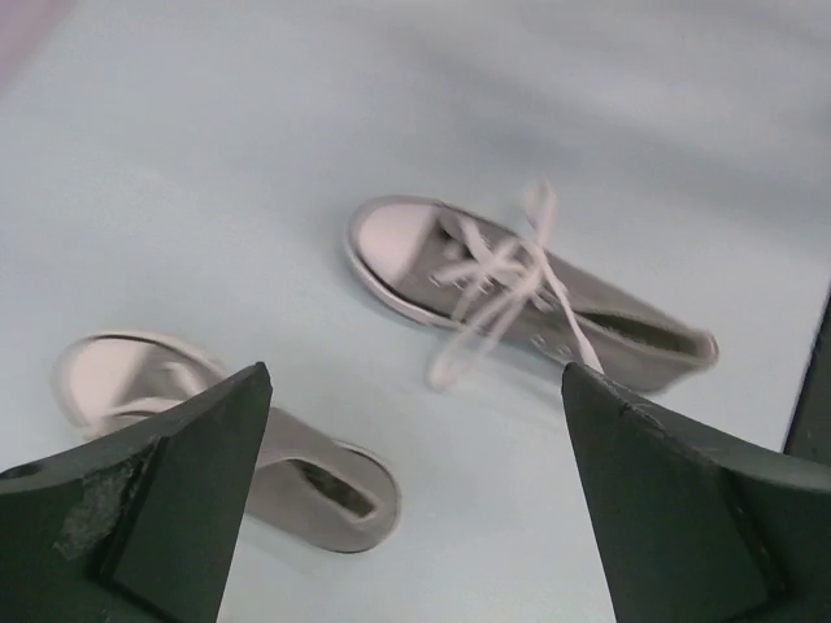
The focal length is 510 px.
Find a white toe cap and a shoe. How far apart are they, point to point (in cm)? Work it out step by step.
White toe cap: pixel (391, 234), depth ≈ 36.3 cm
Shoe: pixel (443, 265), depth ≈ 34.8 cm
Gap across the image ≈ 4.3 cm
Depth gap = 36.3 - 34.8 = 1.5 cm
Straight-line distance = √(gap across the image² + depth gap²) = √(4.3² + 1.5²) = 4.6 cm
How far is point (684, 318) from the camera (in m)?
0.384
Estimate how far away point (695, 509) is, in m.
0.079
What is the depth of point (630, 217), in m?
0.407
